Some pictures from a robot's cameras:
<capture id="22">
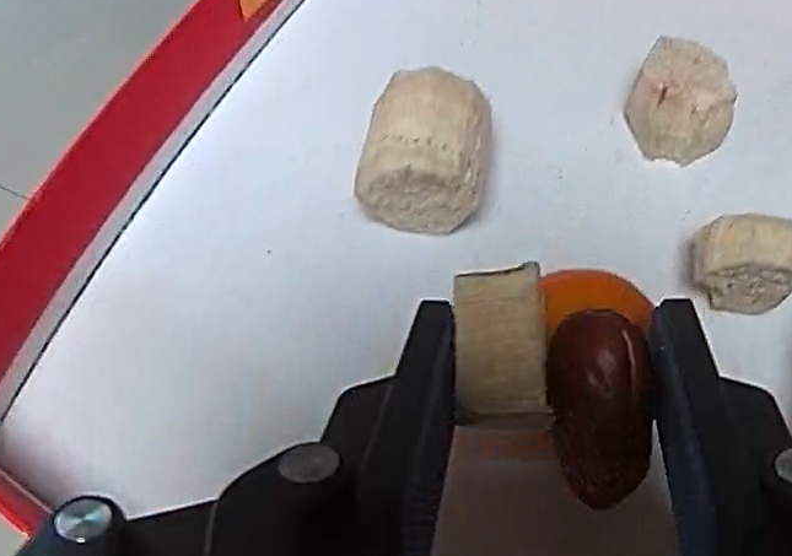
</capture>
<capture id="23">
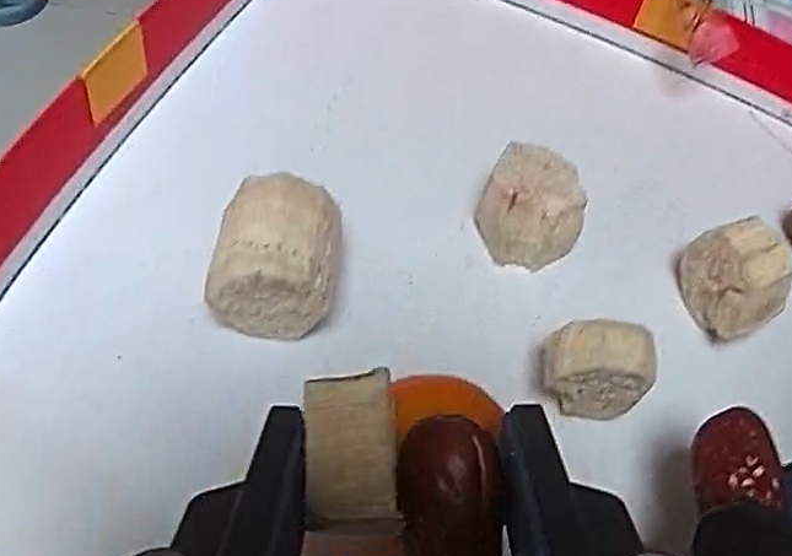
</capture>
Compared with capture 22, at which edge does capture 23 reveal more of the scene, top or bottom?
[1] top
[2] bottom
[1] top
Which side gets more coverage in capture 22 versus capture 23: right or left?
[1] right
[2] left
[2] left
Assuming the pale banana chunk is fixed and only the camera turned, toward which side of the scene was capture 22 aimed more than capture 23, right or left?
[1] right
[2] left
[2] left
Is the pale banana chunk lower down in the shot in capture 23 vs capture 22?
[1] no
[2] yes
[2] yes
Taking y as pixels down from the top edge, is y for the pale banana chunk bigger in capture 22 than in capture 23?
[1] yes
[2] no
[2] no
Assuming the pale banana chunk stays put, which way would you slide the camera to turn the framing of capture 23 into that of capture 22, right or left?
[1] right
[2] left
[2] left
